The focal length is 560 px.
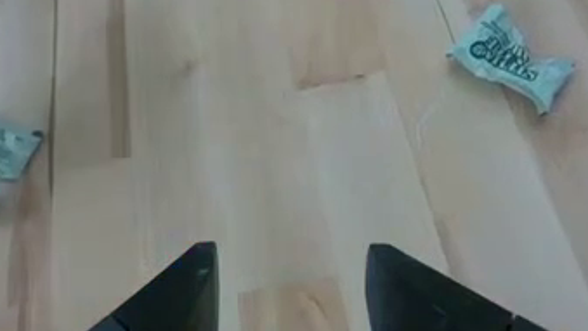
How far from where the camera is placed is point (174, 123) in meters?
0.280

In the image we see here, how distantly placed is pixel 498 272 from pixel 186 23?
0.663 feet

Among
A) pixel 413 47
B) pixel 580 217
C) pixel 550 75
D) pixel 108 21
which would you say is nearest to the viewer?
pixel 580 217

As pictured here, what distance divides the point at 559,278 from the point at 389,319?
0.503 feet

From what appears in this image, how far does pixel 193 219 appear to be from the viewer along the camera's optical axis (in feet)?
0.837

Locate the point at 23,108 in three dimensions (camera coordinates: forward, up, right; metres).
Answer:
(0.301, 0.032, -0.151)

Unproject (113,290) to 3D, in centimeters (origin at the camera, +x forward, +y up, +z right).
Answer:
(24.6, -5.6, -8.1)

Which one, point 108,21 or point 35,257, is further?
point 108,21

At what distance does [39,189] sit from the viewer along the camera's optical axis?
0.903 ft

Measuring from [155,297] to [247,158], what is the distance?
187mm

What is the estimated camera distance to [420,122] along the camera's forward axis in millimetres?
259

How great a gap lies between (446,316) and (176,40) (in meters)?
0.259

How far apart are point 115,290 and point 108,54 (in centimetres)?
13.6

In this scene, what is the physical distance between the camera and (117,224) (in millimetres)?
260

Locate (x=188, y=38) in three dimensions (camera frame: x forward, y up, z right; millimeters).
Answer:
(303, 69, -58)

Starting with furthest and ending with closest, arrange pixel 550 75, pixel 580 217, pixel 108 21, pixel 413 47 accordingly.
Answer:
pixel 108 21 → pixel 413 47 → pixel 550 75 → pixel 580 217

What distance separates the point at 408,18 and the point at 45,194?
0.202 meters

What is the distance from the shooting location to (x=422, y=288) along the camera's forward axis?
0.086 metres

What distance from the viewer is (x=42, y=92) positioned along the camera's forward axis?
30.4cm

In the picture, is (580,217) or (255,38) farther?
(255,38)

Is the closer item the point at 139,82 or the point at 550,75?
the point at 550,75

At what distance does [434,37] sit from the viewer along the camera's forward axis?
27.8cm

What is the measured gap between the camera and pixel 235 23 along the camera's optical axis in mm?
303
